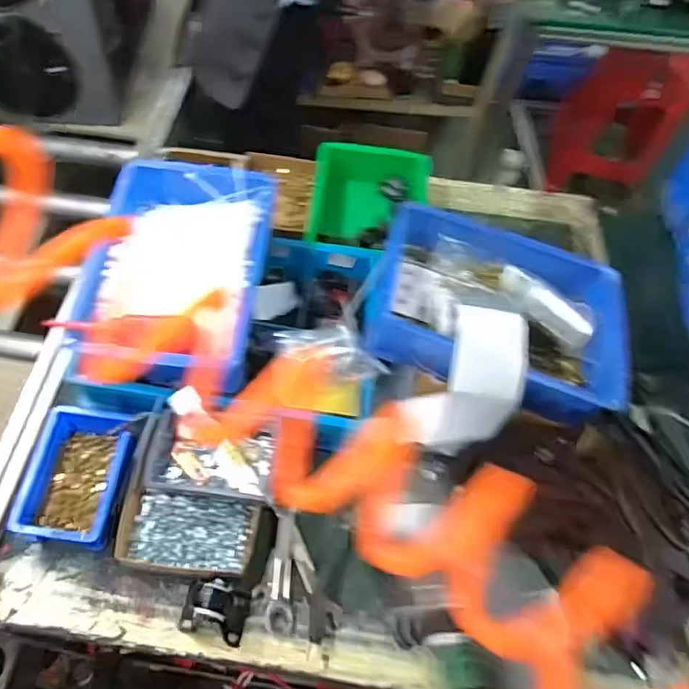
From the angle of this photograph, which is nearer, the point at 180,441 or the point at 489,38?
the point at 180,441

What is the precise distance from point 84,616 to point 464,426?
0.465m

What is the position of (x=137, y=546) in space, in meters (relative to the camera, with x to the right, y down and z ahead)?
(-0.232, 0.224, 0.614)

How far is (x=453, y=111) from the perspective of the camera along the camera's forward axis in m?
1.856

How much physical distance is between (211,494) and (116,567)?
0.441 ft

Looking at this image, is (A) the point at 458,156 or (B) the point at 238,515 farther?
(A) the point at 458,156

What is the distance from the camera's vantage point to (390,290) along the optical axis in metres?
0.746

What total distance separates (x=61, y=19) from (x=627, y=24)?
1.675 m

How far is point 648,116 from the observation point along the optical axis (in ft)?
7.014

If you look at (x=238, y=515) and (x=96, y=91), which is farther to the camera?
(x=96, y=91)

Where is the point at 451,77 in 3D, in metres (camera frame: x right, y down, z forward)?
(0.331, -0.849, 1.790)

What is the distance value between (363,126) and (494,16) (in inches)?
21.06

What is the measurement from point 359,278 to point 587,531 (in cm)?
40.8

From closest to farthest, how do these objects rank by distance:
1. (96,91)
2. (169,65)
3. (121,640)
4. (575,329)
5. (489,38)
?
1. (121,640)
2. (575,329)
3. (96,91)
4. (169,65)
5. (489,38)

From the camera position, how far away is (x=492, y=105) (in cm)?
181.6

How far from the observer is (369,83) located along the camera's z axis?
6.148ft

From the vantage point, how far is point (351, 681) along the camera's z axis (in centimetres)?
61.6

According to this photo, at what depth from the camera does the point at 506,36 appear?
164.2 centimetres

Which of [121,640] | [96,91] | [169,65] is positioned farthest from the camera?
[169,65]

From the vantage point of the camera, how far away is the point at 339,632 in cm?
63.3

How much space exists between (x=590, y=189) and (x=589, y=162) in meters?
0.280

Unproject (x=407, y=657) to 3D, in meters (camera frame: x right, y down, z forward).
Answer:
(0.061, 0.328, 0.630)

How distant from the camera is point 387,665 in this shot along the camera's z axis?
0.626 m
